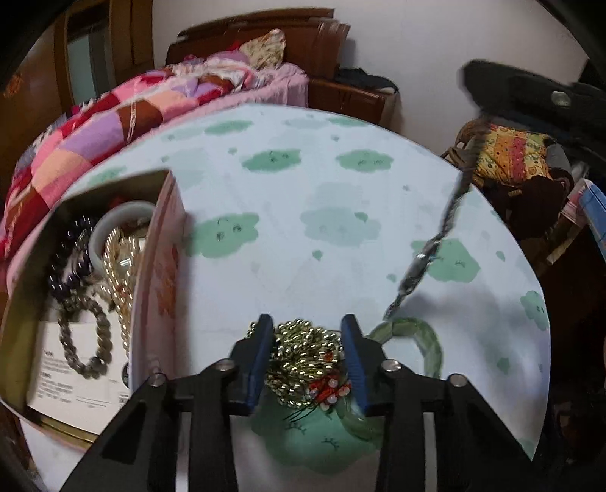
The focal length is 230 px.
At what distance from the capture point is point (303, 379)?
0.333 feet

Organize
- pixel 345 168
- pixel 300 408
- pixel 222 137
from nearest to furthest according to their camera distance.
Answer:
pixel 300 408 < pixel 345 168 < pixel 222 137

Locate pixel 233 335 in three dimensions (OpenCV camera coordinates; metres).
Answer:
(-0.042, 0.044, 0.127)

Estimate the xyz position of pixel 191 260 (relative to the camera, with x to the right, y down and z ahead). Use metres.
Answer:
(-0.084, 0.000, 0.157)

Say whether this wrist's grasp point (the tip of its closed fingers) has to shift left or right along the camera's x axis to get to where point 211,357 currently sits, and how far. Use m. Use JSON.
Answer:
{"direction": "left", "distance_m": 0.053}

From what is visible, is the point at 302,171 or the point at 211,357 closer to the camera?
the point at 211,357

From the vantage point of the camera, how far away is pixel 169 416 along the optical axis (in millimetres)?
54

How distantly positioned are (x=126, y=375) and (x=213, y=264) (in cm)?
9.9

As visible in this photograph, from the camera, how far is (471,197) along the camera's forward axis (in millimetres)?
225

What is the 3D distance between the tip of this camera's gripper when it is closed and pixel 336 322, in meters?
0.021

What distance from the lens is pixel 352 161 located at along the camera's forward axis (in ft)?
0.810

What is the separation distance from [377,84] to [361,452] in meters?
1.708

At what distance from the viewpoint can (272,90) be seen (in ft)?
3.391

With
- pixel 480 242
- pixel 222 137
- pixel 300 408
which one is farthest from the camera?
pixel 222 137

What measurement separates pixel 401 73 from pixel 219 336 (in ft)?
6.173

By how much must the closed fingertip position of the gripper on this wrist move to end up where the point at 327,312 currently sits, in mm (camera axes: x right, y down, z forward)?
(14, -3, 11)

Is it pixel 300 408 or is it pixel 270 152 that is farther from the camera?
pixel 270 152

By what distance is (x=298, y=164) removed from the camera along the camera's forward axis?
0.236 m

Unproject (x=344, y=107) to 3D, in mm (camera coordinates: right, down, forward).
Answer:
(249, -989, 1255)

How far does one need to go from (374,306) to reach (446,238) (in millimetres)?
106

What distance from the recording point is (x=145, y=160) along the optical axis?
9.12 inches

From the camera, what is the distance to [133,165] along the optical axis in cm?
22.5

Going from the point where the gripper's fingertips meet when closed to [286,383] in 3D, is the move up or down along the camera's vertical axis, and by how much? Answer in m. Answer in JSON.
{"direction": "down", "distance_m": 0.025}

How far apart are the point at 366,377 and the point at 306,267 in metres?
0.098

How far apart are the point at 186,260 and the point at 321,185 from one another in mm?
139

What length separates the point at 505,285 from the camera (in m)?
0.156

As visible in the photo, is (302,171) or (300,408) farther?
(302,171)
